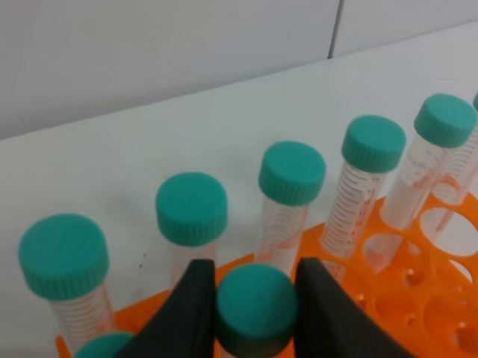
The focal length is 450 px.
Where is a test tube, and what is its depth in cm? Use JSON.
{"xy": [255, 304], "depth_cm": 10.2}
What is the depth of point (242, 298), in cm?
10.3
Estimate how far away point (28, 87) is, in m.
0.343
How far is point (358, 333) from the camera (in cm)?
7.8
